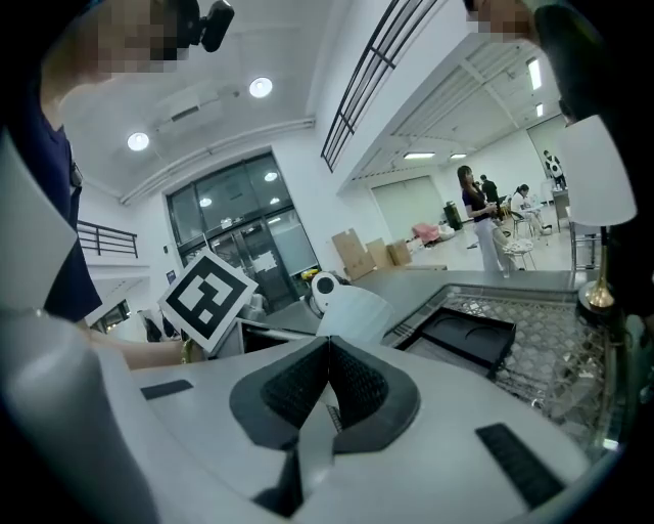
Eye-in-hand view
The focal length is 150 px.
<question>Point (389, 173) and point (244, 170): which of them is farther from the lens? Answer in JSON.</question>
<answer>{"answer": "point (389, 173)"}</answer>
<question>how far between point (244, 170) and point (396, 300)
Answer in cm. Answer in JSON.</question>
<answer>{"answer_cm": 501}</answer>
<question>Identify the one closer to the camera: point (393, 147) or point (252, 229). Answer in JSON.</question>
<answer>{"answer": "point (393, 147)"}</answer>
